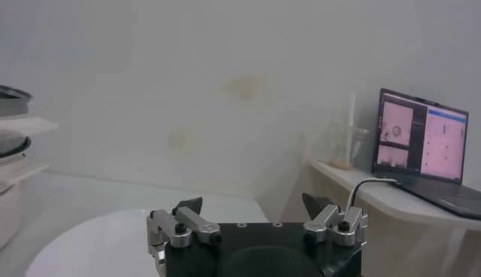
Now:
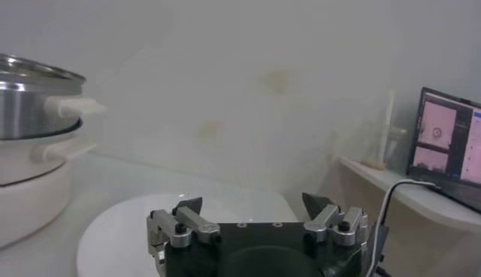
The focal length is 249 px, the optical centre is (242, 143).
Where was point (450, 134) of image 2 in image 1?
[408, 131]
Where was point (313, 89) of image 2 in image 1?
[278, 94]
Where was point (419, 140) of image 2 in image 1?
[381, 138]
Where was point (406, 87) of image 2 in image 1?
[366, 89]
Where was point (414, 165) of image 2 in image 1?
[378, 163]
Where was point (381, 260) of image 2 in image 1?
hidden
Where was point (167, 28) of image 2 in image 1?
[126, 39]
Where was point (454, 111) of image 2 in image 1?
[411, 110]
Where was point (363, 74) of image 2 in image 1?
[325, 78]
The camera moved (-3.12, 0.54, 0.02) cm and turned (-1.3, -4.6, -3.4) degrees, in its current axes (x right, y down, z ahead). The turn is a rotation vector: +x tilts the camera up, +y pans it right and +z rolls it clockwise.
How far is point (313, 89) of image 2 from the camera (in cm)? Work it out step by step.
Same point in image 1: (278, 94)
Lens distortion: small
With the camera's turn undone = (278, 94) rotated by (1.3, 4.6, 3.4) degrees = (302, 90)
Parallax in x = 302 − 313 = -11 px
Pixels from centre = 302 − 242 = 60 px
Depth = (focal length × move right − pixels from centre × move ahead) / parallax = (249 × (-3.12) − 60 × 0.02) / (-11) = (-776.88 − 1.2) / (-11) = -778.08 / (-11) = 70.7 cm
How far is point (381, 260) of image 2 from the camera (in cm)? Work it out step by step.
Same point in image 1: hidden, so can't triangulate
Estimated depth ≈ 49.0 cm
